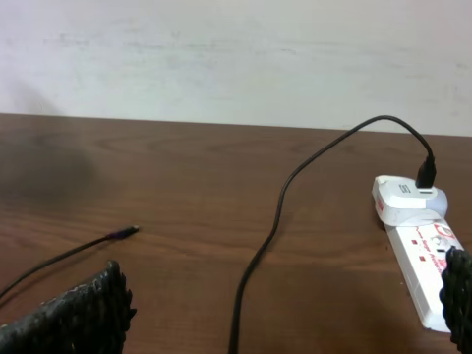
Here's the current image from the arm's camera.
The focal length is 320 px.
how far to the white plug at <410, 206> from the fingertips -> Distance is 26.6 cm.
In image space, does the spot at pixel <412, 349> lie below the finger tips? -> Yes.
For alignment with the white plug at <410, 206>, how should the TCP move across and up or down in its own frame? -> Move 13.4 cm right and 9.2 cm down.
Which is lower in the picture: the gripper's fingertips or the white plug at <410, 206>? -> In the picture, the gripper's fingertips appear lower than the white plug at <410, 206>.
